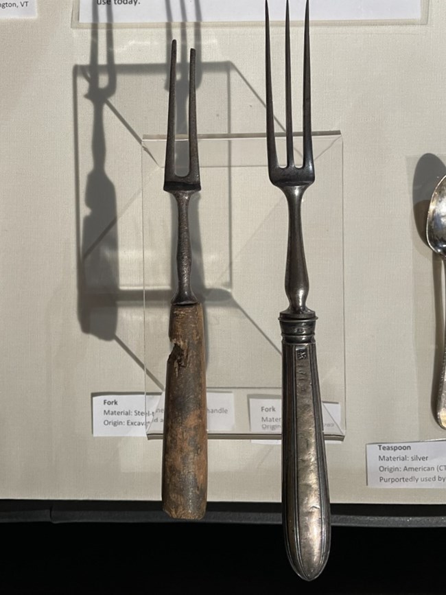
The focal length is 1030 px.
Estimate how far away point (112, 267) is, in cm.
43.2
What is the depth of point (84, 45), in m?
0.43
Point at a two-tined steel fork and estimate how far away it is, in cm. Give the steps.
Position in the image: (186, 338)
Edge pixels: (175, 43), (186, 517)
Size in pixels = √((186 - 175)² + (517 - 43)²) = 474 px
True size ≈ 17.2 cm
Depth = focal length · true size / size in pixels = 1030 · 17.2 / 474 = 37.4 cm
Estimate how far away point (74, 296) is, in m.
0.43
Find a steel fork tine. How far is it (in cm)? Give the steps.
Position in the image: (171, 117)
Edge pixels: (165, 189), (174, 39)
Size in pixels = √((174 - 165)² + (189 - 39)²) = 150 px
True size ≈ 5.6 cm
Depth = focal length · true size / size in pixels = 1030 · 5.6 / 150 = 38.5 cm
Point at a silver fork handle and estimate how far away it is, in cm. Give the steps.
Position in the image: (304, 453)
Edge pixels: (298, 321), (310, 578)
Size in pixels = √((310 - 298)² + (578 - 321)²) = 257 px
True size ≈ 9.2 cm
Depth = focal length · true size / size in pixels = 1030 · 9.2 / 257 = 36.9 cm
